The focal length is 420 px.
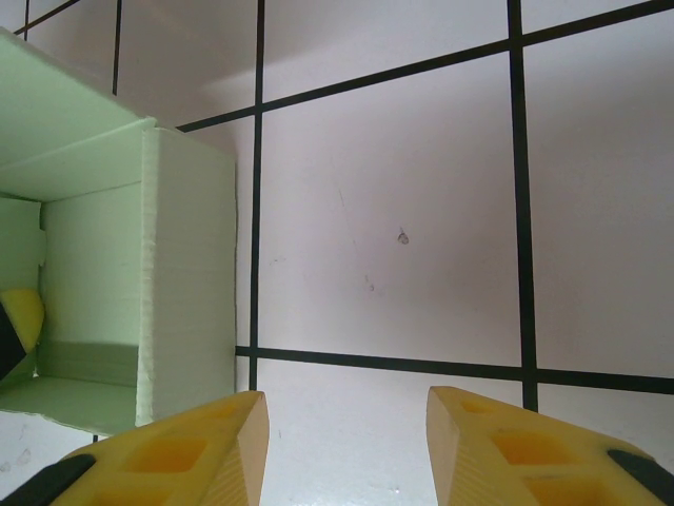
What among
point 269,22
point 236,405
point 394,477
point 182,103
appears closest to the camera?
point 236,405

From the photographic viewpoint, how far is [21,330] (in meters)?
0.209

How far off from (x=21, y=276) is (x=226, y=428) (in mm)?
214

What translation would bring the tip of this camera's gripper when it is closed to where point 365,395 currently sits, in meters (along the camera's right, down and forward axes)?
(0.008, 0.013, 0.048)

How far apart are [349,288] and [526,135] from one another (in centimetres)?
7.4

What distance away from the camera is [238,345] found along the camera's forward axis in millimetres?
169

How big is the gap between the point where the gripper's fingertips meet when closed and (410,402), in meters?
0.048

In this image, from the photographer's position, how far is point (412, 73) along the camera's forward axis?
14.3 centimetres

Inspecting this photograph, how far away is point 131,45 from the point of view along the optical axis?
8.67 inches

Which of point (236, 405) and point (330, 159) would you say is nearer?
point (236, 405)

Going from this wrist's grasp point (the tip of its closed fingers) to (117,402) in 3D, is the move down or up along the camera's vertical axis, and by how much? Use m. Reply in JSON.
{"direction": "down", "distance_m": 0.029}

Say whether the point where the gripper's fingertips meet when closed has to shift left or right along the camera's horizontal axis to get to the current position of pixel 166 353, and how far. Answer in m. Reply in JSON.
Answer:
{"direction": "left", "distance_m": 0.059}

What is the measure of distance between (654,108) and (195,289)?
0.499ft

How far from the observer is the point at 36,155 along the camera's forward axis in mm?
174

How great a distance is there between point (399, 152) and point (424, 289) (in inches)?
1.87

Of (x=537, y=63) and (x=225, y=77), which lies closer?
(x=537, y=63)

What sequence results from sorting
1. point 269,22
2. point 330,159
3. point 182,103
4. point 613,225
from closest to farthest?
point 613,225 < point 330,159 < point 269,22 < point 182,103

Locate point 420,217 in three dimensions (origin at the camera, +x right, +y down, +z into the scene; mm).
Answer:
(28, -13, 137)

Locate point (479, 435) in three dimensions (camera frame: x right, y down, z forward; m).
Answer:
(0.024, 0.029, 0.068)

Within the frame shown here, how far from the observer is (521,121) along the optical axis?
0.125 metres

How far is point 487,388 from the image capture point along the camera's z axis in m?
0.123

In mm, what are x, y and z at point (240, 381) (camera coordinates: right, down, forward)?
(-39, 50, 167)

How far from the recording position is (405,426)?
134mm

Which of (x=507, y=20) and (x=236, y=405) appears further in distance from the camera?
(x=507, y=20)

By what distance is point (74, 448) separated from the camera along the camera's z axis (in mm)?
215

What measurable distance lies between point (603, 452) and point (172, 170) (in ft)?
0.470

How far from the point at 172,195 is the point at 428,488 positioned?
12.9 cm
